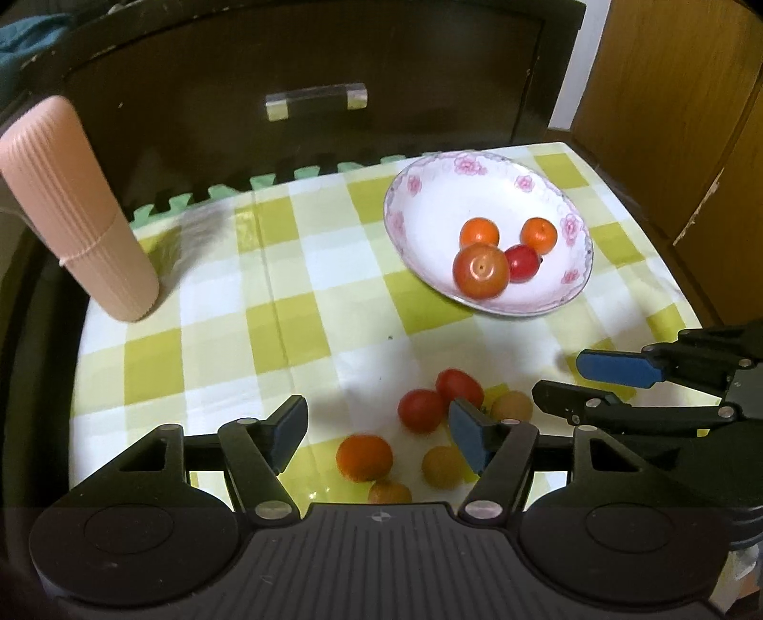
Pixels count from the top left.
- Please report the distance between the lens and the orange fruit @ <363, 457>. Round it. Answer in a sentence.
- The orange fruit @ <363, 457> sits 19 cm from the camera.
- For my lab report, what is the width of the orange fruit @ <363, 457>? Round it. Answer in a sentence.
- The true width of the orange fruit @ <363, 457> is 3 cm.
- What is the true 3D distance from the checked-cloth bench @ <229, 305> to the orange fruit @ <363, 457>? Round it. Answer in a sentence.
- Measured in 3D, the distance from the checked-cloth bench @ <229, 305> to the orange fruit @ <363, 457> is 16 cm.
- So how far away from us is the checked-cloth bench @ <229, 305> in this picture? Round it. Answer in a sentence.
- The distance from the camera to the checked-cloth bench @ <229, 305> is 26 cm.
